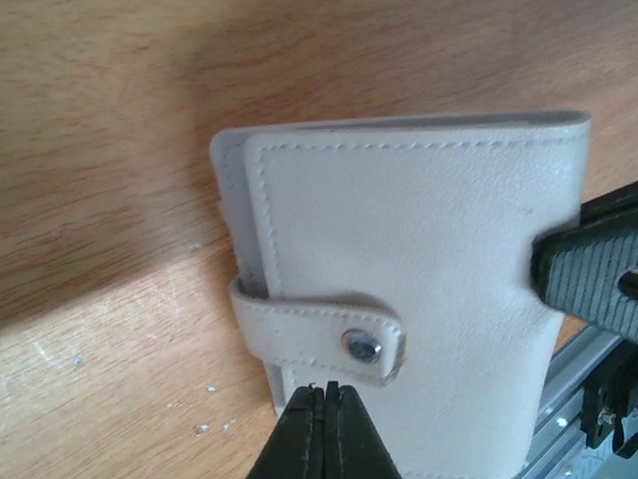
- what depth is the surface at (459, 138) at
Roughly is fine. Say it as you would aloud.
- nine centimetres
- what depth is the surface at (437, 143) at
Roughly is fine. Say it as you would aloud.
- nine centimetres
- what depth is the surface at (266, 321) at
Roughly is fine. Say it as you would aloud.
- twelve centimetres
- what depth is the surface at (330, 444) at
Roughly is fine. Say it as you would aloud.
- seven centimetres
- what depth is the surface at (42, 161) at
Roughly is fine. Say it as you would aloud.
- ten centimetres
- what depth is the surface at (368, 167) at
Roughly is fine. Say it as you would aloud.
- ten centimetres
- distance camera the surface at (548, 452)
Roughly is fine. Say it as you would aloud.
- thirty-one centimetres
